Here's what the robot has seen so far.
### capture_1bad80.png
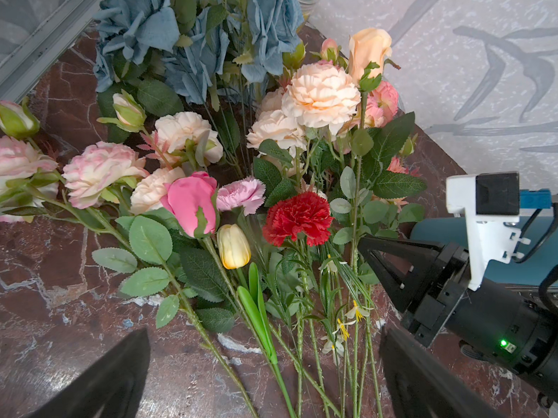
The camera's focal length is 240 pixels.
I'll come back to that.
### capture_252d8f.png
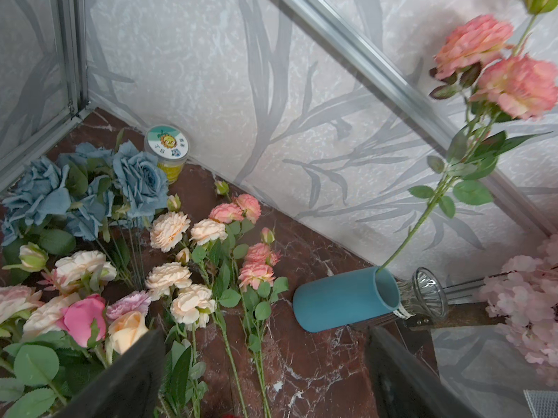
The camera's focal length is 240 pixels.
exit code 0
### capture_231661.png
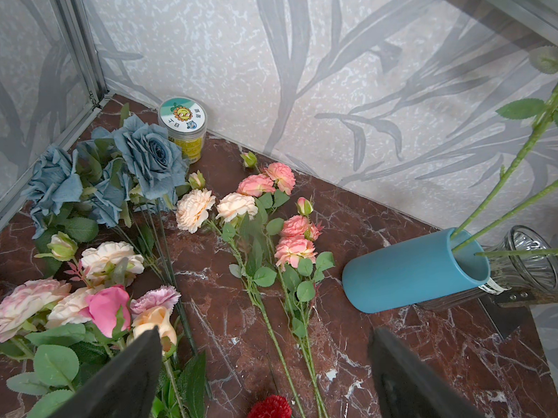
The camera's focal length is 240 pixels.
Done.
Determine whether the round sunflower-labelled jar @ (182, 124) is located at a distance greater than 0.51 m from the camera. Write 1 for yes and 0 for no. 0
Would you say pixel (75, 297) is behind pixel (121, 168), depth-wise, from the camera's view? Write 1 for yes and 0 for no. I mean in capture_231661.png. 0
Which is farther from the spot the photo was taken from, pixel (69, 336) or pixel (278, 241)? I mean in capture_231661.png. Pixel (278, 241)
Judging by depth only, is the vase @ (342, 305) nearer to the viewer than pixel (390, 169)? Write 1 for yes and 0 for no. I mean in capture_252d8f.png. 1
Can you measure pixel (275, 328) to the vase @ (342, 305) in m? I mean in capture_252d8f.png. 0.156 m
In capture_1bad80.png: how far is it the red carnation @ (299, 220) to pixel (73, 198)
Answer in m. 0.206 m
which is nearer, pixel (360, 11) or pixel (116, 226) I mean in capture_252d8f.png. Pixel (360, 11)
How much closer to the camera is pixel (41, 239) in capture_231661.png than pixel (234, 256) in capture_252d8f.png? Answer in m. 0.180 m
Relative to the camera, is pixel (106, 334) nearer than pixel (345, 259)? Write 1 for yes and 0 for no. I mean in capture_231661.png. 1
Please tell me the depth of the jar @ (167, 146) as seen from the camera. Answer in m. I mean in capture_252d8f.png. 0.447 m
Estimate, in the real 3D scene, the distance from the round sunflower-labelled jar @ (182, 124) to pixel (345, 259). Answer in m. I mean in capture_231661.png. 0.404 m
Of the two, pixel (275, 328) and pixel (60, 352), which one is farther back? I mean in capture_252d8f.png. Pixel (275, 328)
